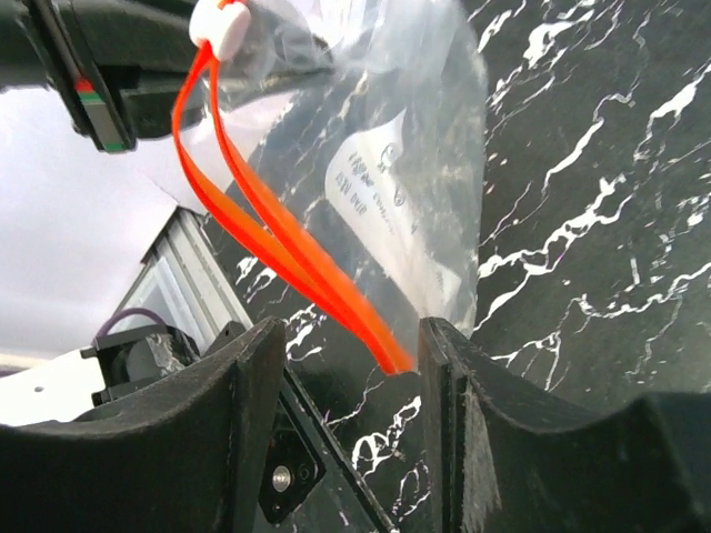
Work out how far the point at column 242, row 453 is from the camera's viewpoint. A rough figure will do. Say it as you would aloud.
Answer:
four inches
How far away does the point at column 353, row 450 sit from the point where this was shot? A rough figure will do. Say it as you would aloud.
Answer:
fifteen inches
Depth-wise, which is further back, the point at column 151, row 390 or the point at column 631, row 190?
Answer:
the point at column 631, row 190
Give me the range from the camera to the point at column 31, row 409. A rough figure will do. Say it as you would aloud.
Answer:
twelve inches
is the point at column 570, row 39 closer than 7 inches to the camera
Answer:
no
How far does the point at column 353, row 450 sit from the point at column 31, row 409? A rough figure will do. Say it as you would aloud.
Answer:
nine inches
